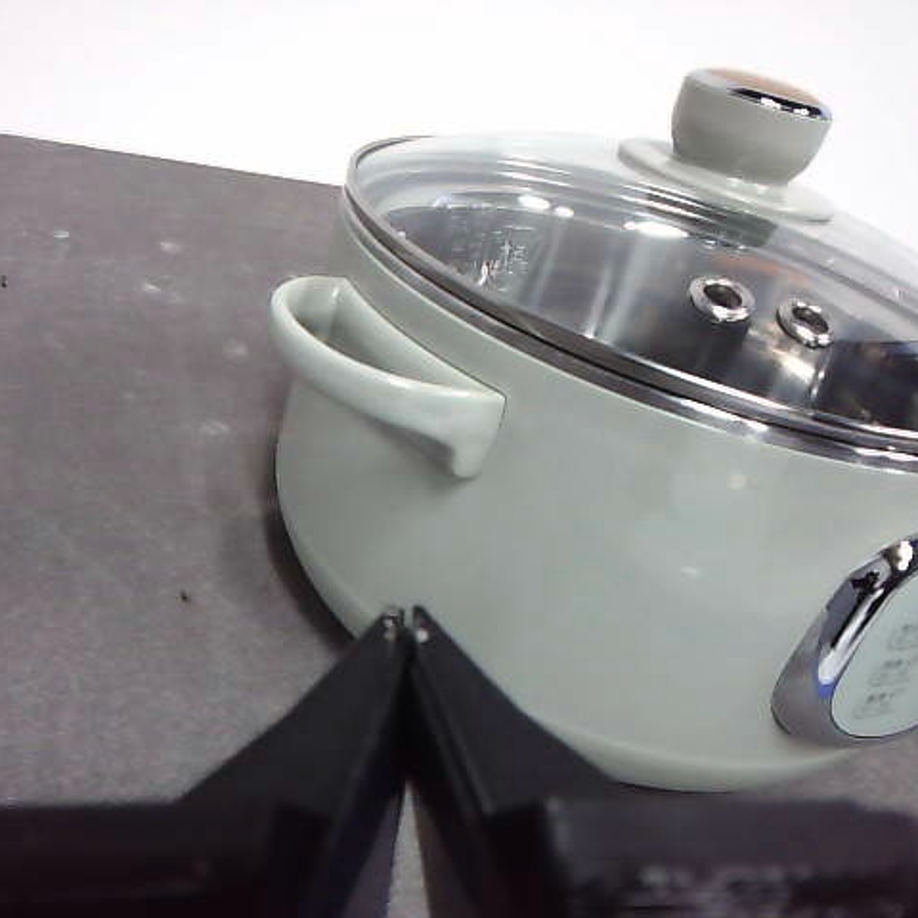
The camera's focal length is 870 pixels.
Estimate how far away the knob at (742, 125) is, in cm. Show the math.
True span ≈ 4.4 cm
Edges: (675, 103), (817, 150)
Span in pixels = √((817 − 675)² + (150 − 103)²) = 150 px
Depth = focal length × true span / span in pixels = 870 × 4.4 / 150 = 25.5 cm
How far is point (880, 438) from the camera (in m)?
0.200
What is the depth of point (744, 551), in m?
0.212
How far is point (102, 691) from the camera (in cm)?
26.4
